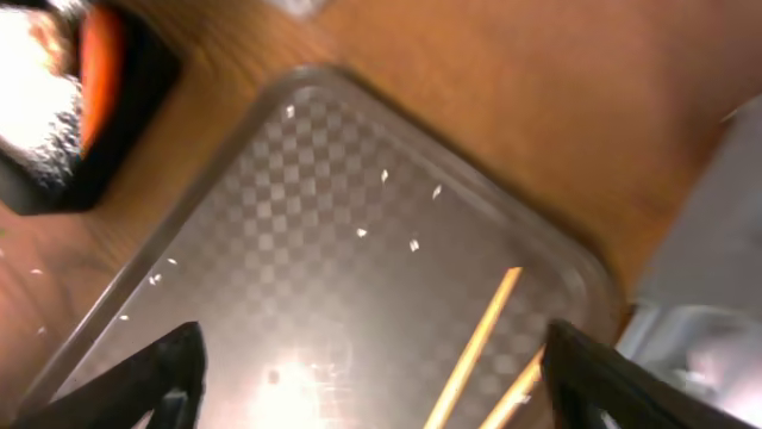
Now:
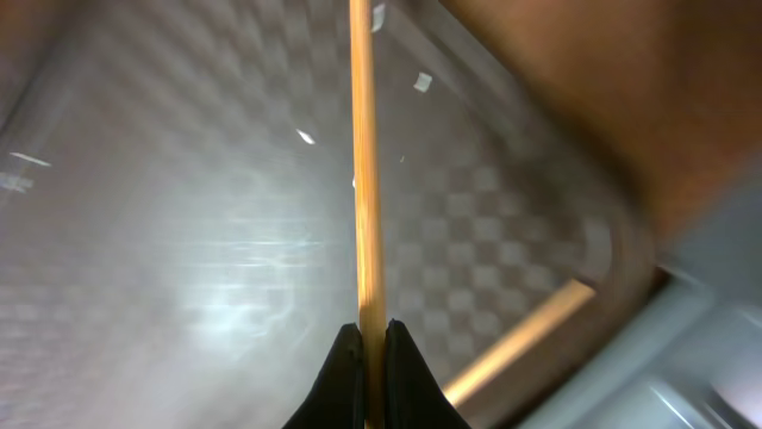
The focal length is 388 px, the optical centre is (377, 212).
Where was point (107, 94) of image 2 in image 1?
[226, 213]
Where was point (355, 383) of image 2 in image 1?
on the gripper
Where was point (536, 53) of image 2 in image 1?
[512, 167]
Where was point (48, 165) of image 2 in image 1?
[178, 264]
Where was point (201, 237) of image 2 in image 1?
[282, 311]
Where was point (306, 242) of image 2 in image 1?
[361, 310]
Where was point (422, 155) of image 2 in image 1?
[442, 239]
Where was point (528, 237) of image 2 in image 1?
[528, 294]
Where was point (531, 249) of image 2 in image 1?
[533, 303]
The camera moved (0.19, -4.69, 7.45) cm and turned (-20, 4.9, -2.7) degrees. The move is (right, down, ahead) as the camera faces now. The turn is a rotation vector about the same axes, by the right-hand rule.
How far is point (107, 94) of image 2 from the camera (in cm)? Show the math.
In image 1: (226, 213)
Lens distortion: small
With the camera's turn undone = (226, 213) rotated by (20, -4.9, 2.7) degrees = (178, 60)
Shift in x = 178 - 107 = 71 px
Pixels from centre = 178 - 377 = -199 px
Depth = (focal length × move right - pixels from centre × move ahead) / shift = (388 × 0.19 - (-199) × 7.45) / 71 = (73.72 - (-1482.55)) / 71 = 1556.27 / 71 = 21.9 cm
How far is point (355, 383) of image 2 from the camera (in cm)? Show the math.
In image 1: it moves with the camera, so can't triangulate
Depth ≈ 7.2 cm
